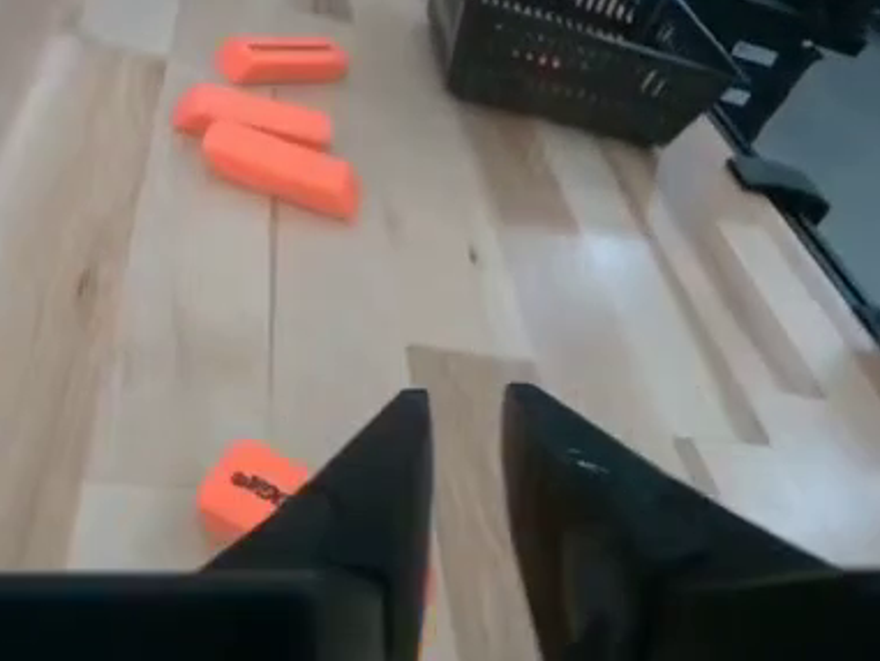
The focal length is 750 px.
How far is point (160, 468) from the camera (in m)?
0.181
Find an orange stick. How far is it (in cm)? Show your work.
Pixel: (252, 158)
Edge pixels: (204, 142), (359, 196)
Apparent size = sqrt((359 - 204)^2 + (196 - 142)^2) = 164 px
Actual size ≈ 5.8 cm
Depth = focal length * actual size / apparent size = 750 * 5.8 / 164 = 26.5 cm
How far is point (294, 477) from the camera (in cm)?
17.9
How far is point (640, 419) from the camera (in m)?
0.248
